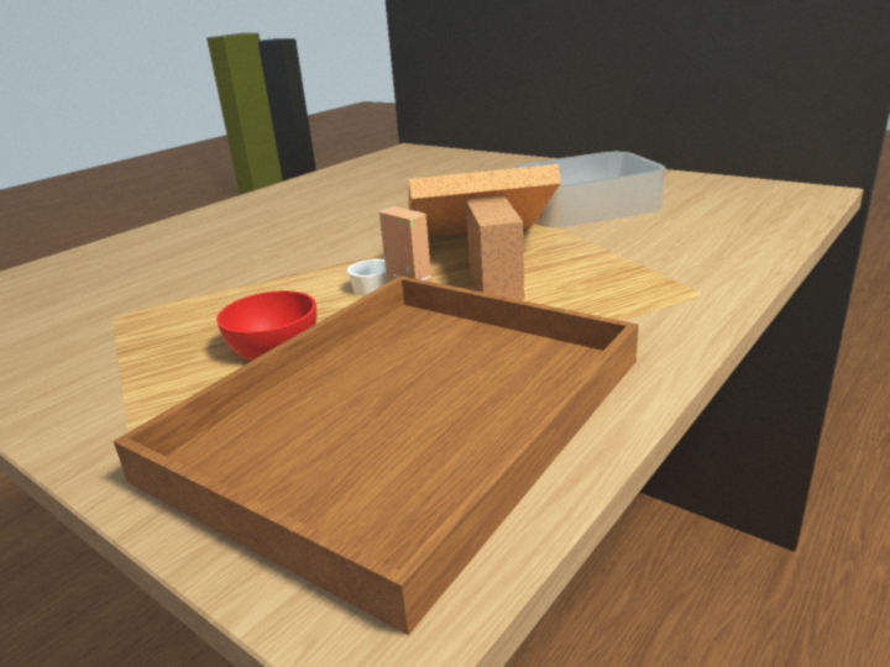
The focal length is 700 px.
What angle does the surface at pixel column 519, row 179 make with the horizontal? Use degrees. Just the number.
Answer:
57
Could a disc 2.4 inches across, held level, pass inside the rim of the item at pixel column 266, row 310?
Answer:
Yes
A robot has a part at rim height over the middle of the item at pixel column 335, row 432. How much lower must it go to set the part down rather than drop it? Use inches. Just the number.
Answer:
1.1
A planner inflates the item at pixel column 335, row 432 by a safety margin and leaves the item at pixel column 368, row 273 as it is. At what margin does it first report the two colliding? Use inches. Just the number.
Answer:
1.7
